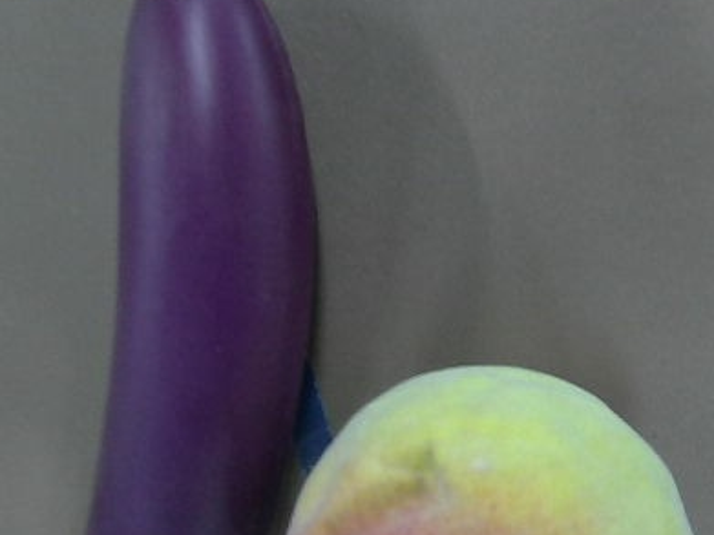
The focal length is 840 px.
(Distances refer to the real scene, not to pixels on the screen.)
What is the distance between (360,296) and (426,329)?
18 millimetres

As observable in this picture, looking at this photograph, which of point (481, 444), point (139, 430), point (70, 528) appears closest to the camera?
point (481, 444)

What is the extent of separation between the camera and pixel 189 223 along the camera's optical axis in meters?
0.171

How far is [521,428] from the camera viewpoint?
0.471 ft

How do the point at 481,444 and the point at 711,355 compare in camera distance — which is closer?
the point at 481,444

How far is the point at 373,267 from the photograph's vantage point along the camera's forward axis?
0.659 feet

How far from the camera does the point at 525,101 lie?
0.625ft

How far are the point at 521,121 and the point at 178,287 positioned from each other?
0.085 meters

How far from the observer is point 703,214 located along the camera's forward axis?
0.610 feet

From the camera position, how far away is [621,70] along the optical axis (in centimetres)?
18.6

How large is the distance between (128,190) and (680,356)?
12.7 cm

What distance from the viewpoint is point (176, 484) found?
0.575 feet

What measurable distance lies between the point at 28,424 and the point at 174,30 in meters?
0.110

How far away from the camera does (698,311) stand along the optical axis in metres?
0.189

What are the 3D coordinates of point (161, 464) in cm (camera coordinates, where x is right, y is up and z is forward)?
(-3.9, -4.0, 17.5)

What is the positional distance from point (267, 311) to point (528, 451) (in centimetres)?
6.3

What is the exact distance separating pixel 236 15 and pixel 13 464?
5.09 inches

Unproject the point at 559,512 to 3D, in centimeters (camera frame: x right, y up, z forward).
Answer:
(3.2, -3.9, 13.4)

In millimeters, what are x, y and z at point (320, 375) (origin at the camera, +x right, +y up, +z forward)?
(-9, -26, 206)

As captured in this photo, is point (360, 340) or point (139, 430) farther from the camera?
point (360, 340)

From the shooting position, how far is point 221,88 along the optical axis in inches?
6.77

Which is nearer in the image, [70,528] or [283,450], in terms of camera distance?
[283,450]

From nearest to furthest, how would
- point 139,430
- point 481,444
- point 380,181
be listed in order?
point 481,444, point 139,430, point 380,181
